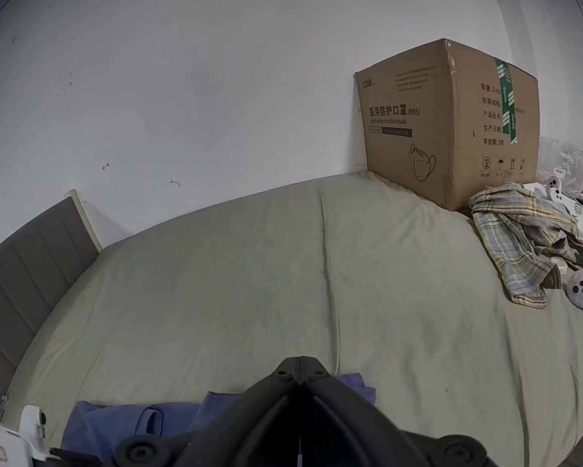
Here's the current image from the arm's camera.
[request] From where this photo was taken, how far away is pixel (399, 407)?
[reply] 177 mm.
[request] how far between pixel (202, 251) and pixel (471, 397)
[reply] 660 mm.
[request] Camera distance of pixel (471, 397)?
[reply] 156 mm.
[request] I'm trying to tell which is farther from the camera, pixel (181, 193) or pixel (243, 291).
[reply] Pixel (181, 193).
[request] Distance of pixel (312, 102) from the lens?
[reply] 941 mm.
